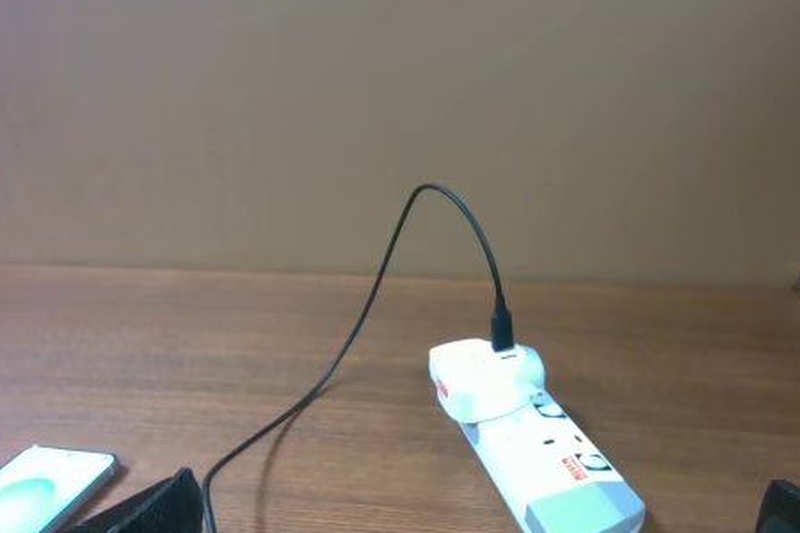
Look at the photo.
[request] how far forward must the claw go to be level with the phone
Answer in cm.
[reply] 17.5 cm
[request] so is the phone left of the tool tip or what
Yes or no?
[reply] yes
